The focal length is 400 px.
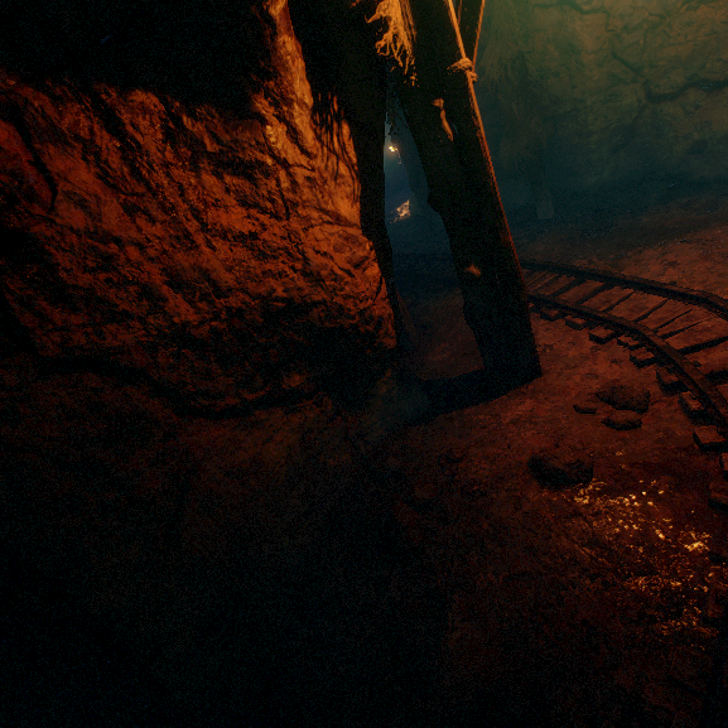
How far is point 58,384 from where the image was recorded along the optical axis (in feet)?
7.27

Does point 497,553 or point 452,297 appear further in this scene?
point 452,297

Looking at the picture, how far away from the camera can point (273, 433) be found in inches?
135

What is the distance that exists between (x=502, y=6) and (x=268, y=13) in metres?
5.69

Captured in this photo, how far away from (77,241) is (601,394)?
4300mm

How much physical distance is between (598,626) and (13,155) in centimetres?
412

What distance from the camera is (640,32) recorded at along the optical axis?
590 cm

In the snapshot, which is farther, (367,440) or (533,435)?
(367,440)

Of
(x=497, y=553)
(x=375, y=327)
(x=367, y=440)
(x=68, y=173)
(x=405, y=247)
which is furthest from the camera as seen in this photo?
(x=405, y=247)

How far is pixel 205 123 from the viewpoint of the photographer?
2467 mm

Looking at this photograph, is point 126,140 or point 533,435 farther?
point 533,435

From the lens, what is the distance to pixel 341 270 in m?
3.25

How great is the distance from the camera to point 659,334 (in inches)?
163

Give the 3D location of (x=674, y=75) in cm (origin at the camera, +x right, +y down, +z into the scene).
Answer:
(449, -419, 604)

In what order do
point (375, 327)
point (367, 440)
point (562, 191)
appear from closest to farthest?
1. point (375, 327)
2. point (367, 440)
3. point (562, 191)

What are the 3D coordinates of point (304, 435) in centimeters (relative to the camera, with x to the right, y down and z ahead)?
(-55, 66, 367)

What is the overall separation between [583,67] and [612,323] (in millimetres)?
4631

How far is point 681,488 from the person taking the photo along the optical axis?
2.96 metres

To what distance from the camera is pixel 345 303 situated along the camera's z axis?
337cm

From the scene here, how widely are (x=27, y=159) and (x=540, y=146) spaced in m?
7.72

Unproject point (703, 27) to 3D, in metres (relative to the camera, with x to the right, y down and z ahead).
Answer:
(4.44, -4.42, 5.47)

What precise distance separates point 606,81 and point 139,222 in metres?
7.48

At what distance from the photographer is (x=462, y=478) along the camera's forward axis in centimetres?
363
